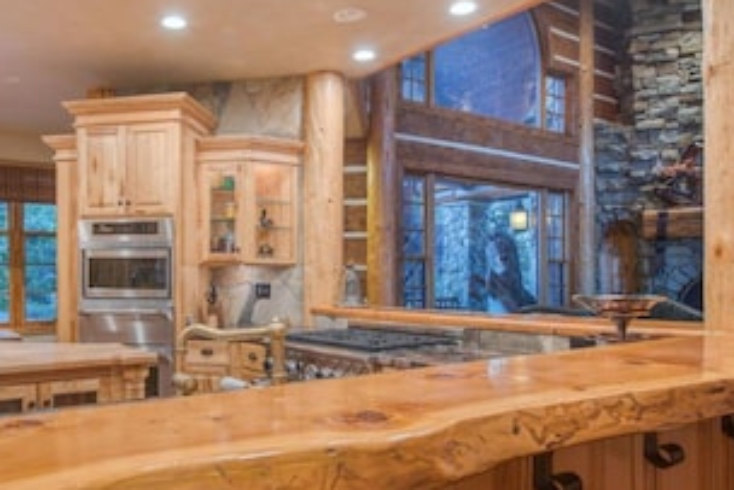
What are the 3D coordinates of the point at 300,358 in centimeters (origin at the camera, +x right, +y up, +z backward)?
(-40, -65, -352)

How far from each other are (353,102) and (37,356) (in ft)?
12.3

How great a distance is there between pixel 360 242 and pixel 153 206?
7.74ft

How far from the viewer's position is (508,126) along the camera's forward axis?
778 centimetres

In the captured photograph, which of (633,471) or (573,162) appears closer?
(633,471)

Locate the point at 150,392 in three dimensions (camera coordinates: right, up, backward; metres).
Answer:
(-1.62, -1.09, -4.43)

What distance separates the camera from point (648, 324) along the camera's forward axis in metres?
2.51

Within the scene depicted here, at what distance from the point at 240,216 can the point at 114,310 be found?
1.16 m

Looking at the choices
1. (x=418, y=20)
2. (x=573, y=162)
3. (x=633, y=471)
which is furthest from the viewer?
(x=573, y=162)

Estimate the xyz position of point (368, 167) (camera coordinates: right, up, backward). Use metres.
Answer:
(-0.05, 0.73, -6.15)

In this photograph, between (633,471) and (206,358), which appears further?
(206,358)

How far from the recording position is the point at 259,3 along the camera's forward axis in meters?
3.56

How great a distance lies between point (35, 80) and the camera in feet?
15.8

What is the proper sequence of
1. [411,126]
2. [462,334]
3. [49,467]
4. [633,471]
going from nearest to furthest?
[49,467] < [633,471] < [462,334] < [411,126]

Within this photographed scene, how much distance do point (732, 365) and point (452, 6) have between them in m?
2.81

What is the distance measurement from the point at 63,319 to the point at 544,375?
14.6 feet

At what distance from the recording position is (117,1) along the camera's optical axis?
11.2 ft

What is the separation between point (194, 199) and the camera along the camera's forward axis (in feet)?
15.1

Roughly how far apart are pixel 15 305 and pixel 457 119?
17.2ft

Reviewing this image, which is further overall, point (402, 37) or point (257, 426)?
point (402, 37)

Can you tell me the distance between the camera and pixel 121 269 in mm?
4414

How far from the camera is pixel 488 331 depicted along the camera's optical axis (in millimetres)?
2985

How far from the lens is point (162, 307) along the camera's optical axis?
438cm
